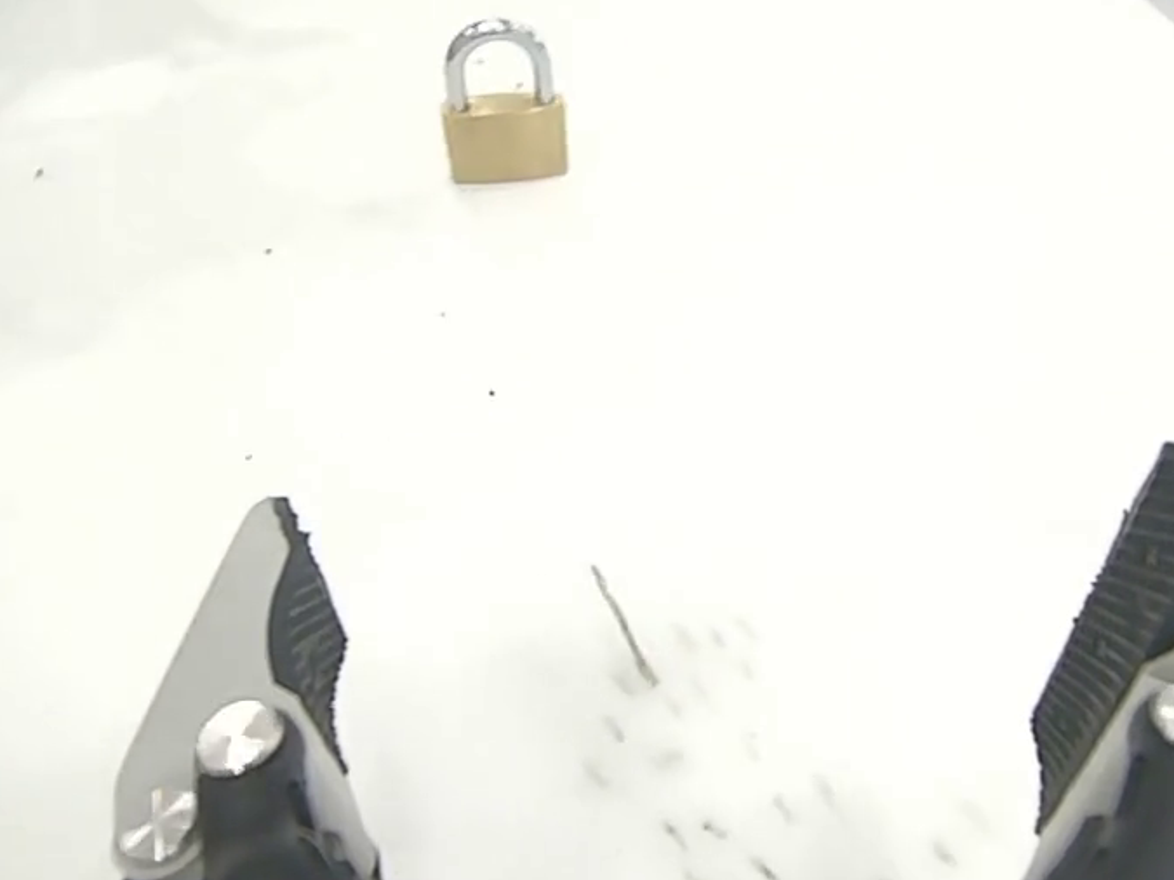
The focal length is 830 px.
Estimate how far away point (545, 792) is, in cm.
20.8
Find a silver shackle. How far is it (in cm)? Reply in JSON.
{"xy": [473, 35], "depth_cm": 28.7}
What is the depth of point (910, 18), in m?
0.41
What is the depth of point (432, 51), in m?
0.37
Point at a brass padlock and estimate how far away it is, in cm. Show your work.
Position in the image: (496, 131)
Edges: (443, 104), (561, 98)
Apparent size = sqrt((561 - 443)**2 + (104 - 98)**2) = 118 px
True size ~ 4.4 cm
Distance from the camera = focal length * true size / apparent size = 830 * 4.4 / 118 = 30.9 cm
